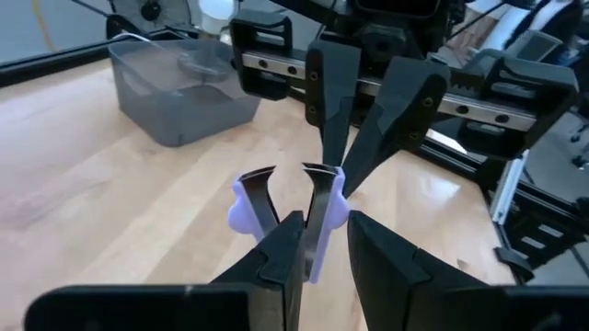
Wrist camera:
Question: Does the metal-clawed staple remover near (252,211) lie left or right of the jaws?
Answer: Confirmed: left.

